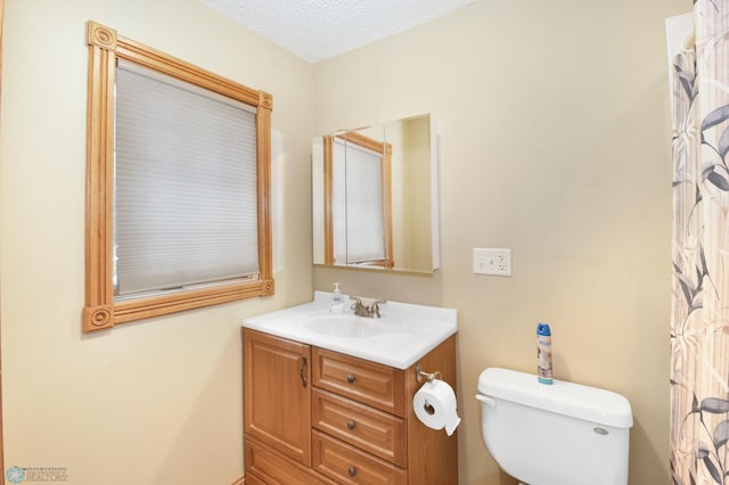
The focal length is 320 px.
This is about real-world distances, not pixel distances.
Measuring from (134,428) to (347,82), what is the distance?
1992mm

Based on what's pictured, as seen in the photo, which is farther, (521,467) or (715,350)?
(521,467)

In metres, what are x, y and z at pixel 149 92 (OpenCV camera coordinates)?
(-0.89, -0.62, 1.31)

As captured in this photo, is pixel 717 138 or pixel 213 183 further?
pixel 213 183

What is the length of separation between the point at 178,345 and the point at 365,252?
100cm

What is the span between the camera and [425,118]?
5.08ft

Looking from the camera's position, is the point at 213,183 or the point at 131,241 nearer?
the point at 131,241

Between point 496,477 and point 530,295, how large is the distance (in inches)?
33.5

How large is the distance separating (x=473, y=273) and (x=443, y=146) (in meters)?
0.64

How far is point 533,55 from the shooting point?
135cm

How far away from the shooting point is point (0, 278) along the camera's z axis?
3.22 feet

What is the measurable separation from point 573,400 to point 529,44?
1432 millimetres

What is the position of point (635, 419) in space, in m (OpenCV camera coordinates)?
(1.02, 0.66, 1.19)

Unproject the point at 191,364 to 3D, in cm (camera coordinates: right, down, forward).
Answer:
(-79, 56, 145)

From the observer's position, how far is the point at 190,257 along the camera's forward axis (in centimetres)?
145

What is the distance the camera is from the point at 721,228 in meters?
0.57

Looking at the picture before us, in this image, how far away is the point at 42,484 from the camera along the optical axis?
41.6 inches

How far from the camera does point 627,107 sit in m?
1.18

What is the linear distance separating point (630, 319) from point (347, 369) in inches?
42.9

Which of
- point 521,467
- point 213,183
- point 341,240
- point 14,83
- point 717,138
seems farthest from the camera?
point 341,240

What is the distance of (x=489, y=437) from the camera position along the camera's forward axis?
50.1 inches

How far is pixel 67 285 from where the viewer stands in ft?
3.65

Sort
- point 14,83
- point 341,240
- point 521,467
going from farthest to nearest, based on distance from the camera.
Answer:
point 341,240, point 521,467, point 14,83
